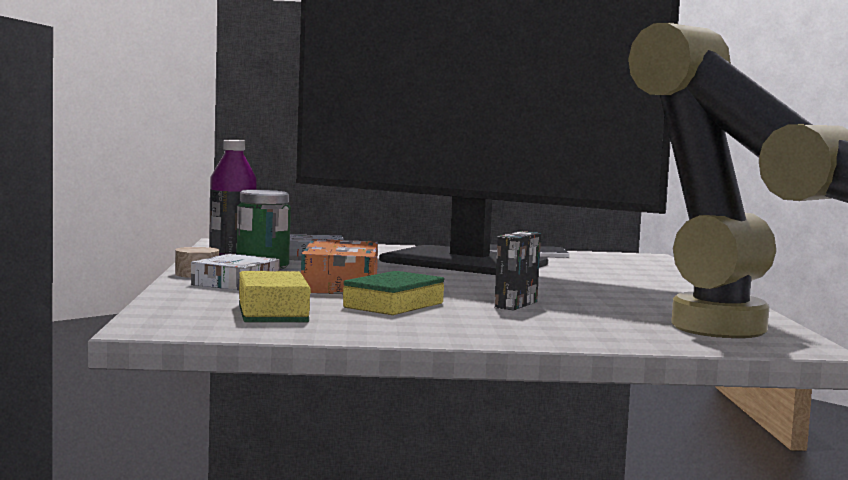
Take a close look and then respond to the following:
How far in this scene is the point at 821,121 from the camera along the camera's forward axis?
3.916 metres

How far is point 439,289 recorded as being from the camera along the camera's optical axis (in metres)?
1.397

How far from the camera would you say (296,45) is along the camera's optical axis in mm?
2131

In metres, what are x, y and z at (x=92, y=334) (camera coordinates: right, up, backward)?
(-1.281, -0.365, -4.544)

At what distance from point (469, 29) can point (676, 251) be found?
1.868 ft

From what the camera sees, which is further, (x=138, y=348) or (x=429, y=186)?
(x=429, y=186)

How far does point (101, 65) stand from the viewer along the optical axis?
4.785m

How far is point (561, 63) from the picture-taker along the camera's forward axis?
166.0cm

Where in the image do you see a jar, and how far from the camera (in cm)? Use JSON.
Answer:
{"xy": [264, 225], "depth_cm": 159.0}

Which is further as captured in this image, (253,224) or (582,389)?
(582,389)

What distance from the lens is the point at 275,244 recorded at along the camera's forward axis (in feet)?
5.246

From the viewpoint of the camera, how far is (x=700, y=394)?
157.20 inches

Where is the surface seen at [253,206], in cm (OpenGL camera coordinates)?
(-23.1, 4.5, -159.1)

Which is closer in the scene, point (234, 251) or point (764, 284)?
point (234, 251)

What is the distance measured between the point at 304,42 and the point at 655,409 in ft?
7.548

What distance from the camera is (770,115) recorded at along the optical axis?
1.244 metres

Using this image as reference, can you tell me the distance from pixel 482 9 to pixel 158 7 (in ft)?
11.523

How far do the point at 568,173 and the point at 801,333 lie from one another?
1.517 ft
